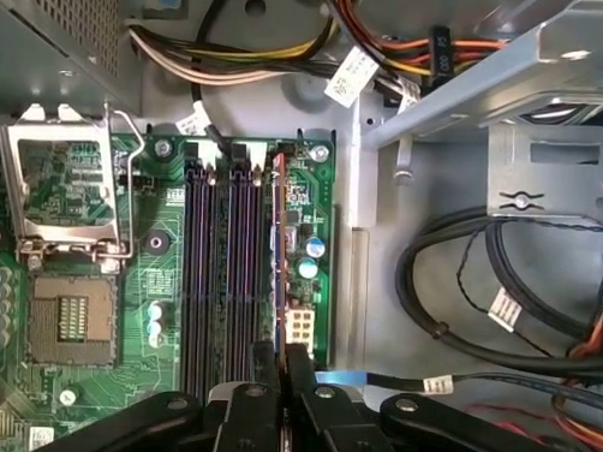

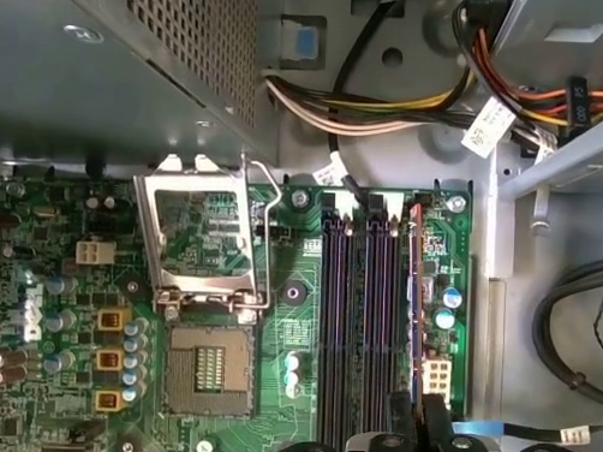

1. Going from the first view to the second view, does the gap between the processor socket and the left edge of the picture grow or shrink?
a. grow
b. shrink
a
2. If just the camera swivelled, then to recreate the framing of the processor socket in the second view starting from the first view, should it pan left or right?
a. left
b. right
a
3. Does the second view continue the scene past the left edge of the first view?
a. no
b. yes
b
